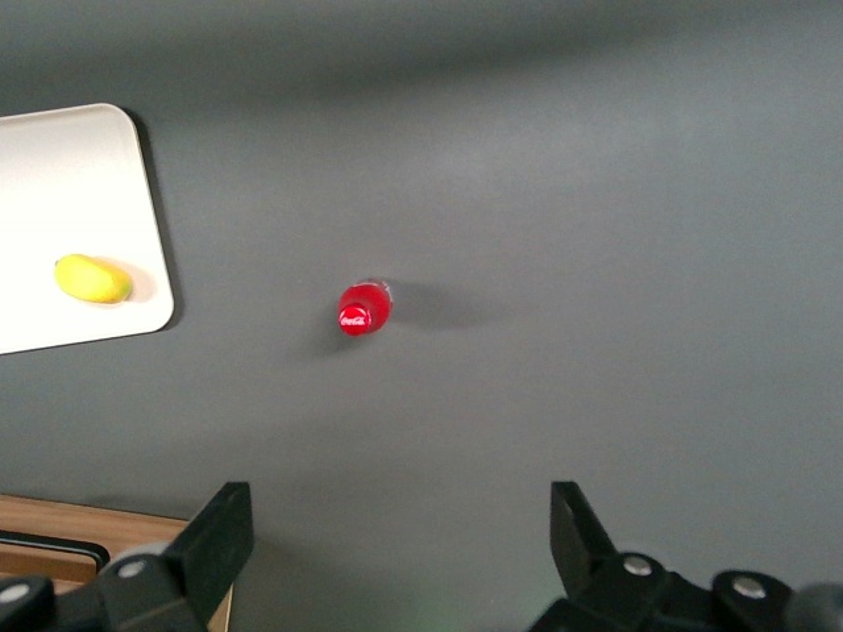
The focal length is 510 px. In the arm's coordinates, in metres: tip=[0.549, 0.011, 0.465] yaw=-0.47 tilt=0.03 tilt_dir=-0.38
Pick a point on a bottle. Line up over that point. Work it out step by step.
Bottle: pixel (364, 306)
Going straight down, the gripper lands at: (411, 312)
Gap right in the image ≈ -0.042 m
Gap up in the image ≈ 0.023 m
Image right, in the arm's axes = (cos(yaw), sin(yaw)) = (cos(-0.47), sin(-0.47)) = (0.892, -0.453)
Image up, in the arm's axes = (-sin(yaw), cos(yaw)) = (0.453, 0.892)
Move = gap right × image right + gap up × image up = -0.042 × (0.892, -0.453) + 0.023 × (0.453, 0.892) = (-0.027, 0.040) m
New position = tip + move = (0.549, 0.011) + (-0.027, 0.040) = (0.522, 0.051) m
Length of the move = √((-0.027)² + 0.040²) = 0.048 m
Lined up to begin with (within 0.02 m)? 0.048 ≥ 0.02, so no
